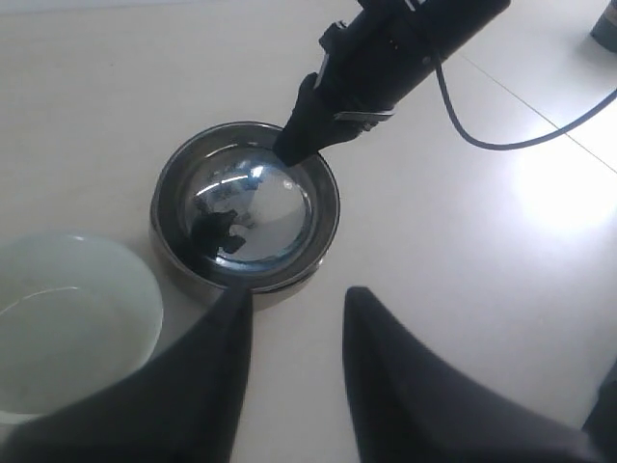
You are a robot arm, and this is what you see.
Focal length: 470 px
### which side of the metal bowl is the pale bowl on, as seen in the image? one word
Left

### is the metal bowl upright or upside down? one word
Upright

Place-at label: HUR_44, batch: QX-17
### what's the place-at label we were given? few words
HUR_44

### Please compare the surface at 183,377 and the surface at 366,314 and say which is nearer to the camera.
surface at 183,377

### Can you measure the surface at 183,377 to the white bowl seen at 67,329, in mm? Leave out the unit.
308

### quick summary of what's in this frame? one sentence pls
A shiny metal bowl and a pale bowl sit on a light surface, with a black robot arm and its cable reaching in from the top right and dark gripper fingers at the bottom edge.

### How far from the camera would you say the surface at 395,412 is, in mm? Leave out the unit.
70

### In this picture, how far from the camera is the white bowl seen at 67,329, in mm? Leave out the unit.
336

